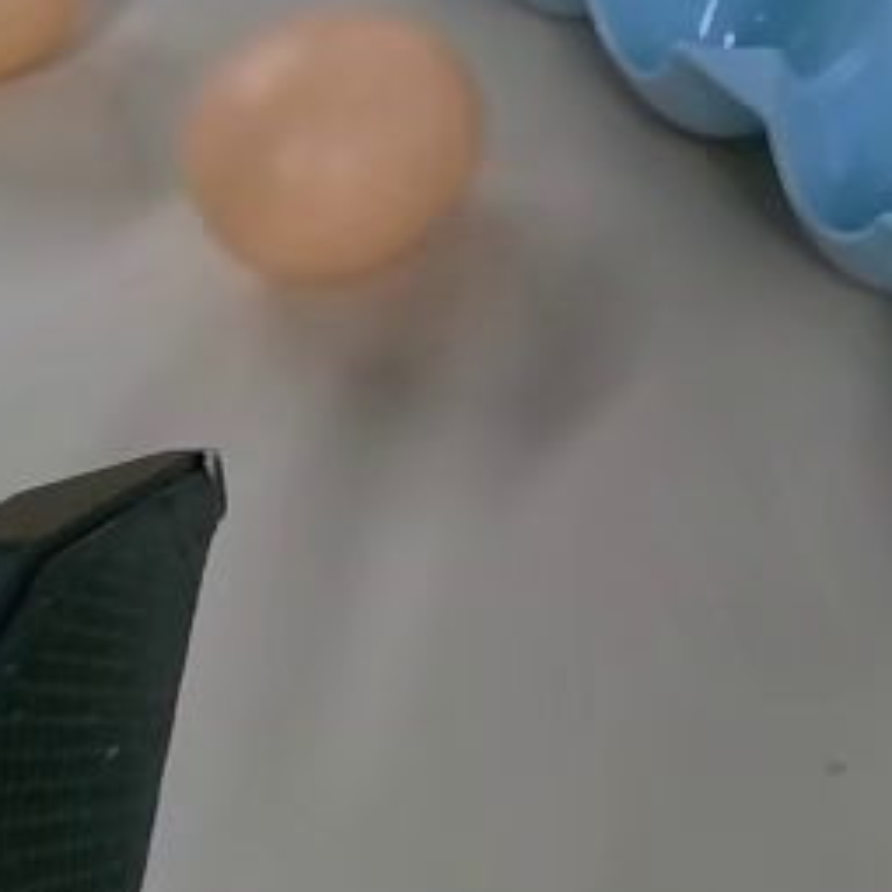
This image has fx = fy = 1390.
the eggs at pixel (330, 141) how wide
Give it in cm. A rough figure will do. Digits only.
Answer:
5
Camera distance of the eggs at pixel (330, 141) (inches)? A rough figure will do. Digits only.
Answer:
8
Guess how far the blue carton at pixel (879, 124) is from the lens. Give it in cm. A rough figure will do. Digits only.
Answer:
23
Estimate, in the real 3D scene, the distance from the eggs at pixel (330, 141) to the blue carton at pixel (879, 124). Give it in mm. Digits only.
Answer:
90
